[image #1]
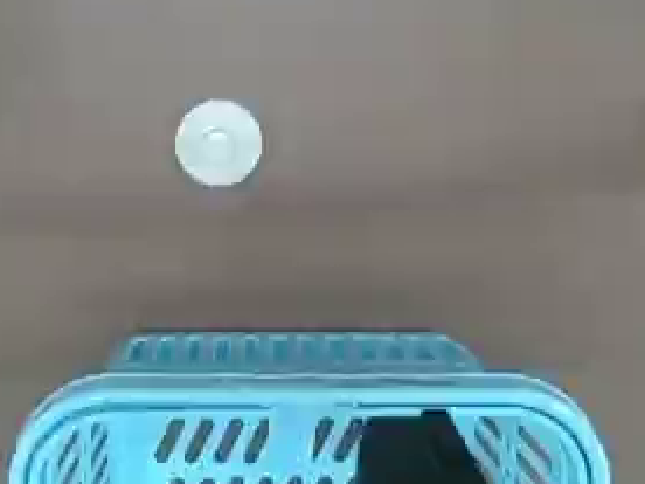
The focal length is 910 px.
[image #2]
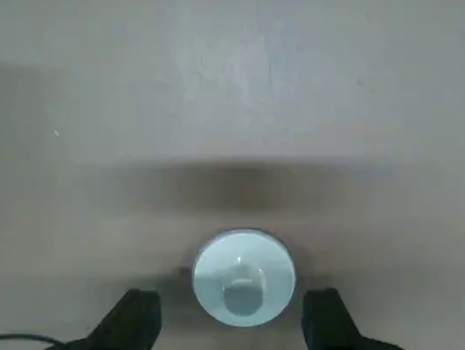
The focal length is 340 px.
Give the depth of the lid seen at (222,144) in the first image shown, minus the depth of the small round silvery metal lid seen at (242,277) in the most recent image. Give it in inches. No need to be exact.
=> 17 inches
